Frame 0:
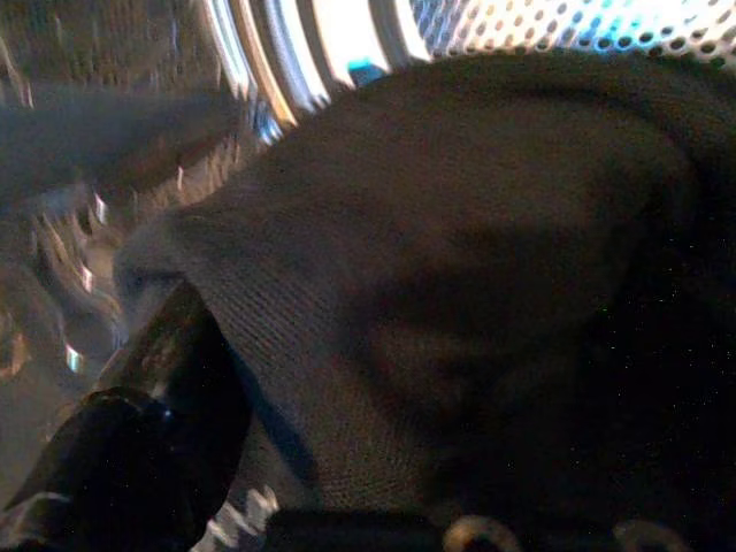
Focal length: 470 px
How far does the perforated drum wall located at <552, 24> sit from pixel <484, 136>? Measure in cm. It's about 35.4 cm.
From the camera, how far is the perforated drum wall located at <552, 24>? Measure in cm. That's 36.4 cm.
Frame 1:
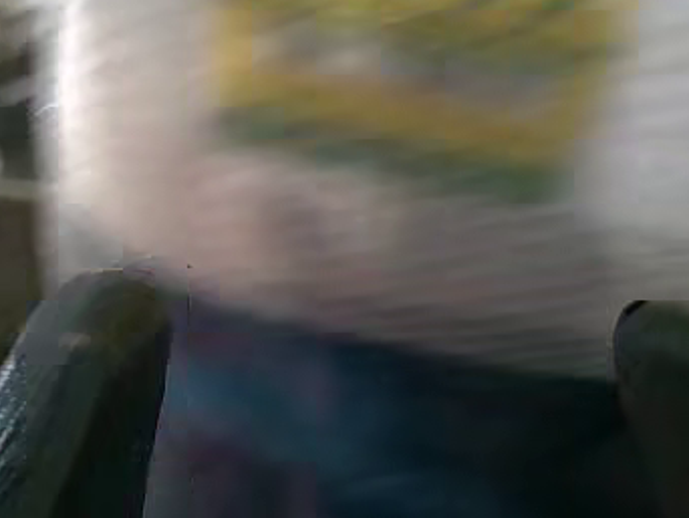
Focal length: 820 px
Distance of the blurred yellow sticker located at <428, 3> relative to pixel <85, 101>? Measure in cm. ~9.5 cm
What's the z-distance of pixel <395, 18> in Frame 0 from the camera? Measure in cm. About 39.3 cm from the camera.
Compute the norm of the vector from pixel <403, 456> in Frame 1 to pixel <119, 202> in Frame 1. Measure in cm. ~13.9 cm
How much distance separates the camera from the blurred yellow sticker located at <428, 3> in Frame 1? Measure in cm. The blurred yellow sticker located at <428, 3> in Frame 1 sits about 16.4 cm away.
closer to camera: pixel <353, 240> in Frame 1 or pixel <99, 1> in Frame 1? It looks like pixel <99, 1> in Frame 1 is nearer.
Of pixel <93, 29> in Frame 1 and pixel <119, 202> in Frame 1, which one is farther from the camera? Pixel <119, 202> in Frame 1 is farther.
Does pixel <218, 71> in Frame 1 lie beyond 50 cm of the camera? no
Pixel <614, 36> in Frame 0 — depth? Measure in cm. The depth is 34.9 cm.
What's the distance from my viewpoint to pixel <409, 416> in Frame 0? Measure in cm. Approximately 6.3 cm.
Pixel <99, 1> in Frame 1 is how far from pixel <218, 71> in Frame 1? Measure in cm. Best guess: 3.0 cm.
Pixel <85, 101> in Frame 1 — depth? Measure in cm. About 20.9 cm.
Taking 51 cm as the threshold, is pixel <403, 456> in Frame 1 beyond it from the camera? no
